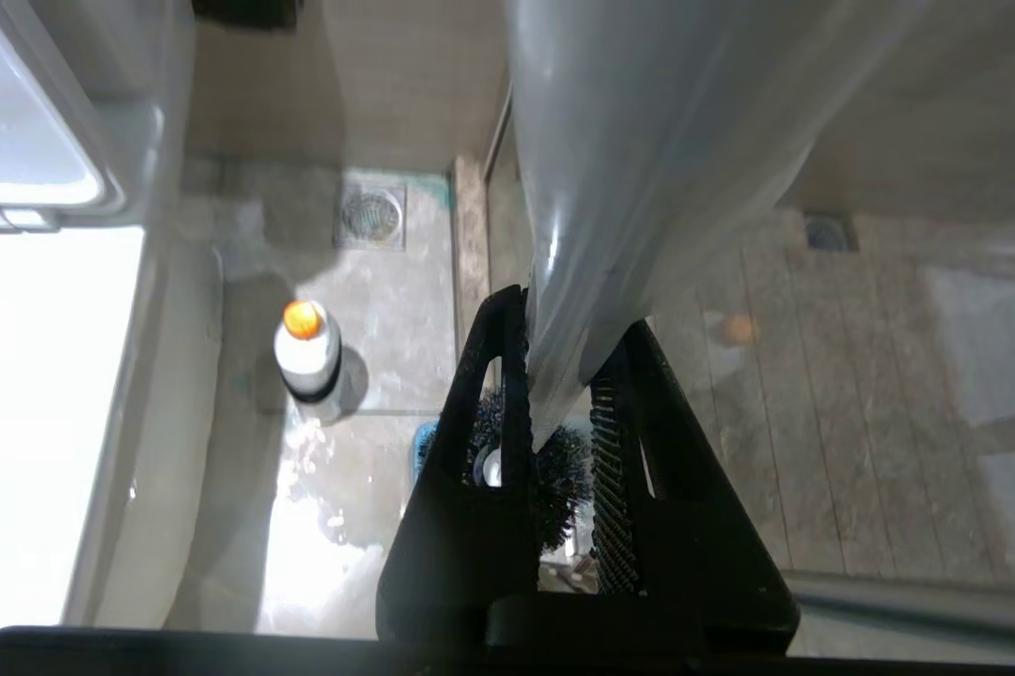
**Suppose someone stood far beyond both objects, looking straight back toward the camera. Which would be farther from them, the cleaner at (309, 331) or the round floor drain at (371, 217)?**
The cleaner

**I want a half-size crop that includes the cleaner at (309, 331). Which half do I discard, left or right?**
Right

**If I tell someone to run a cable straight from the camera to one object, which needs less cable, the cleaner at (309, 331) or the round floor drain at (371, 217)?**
The cleaner

